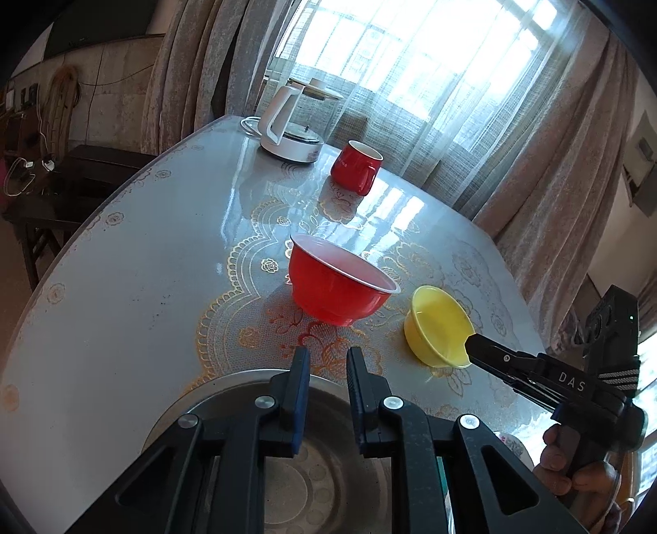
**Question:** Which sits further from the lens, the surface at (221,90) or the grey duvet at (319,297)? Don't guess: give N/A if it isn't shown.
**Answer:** N/A

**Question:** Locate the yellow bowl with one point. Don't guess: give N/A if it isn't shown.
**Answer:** (439,327)

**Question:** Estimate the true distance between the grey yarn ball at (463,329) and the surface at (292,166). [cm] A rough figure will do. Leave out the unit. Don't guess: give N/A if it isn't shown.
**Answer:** N/A

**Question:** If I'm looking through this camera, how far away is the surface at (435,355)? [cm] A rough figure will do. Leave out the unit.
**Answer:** 25

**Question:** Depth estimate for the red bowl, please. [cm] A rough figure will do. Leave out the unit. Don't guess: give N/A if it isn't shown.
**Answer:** 21

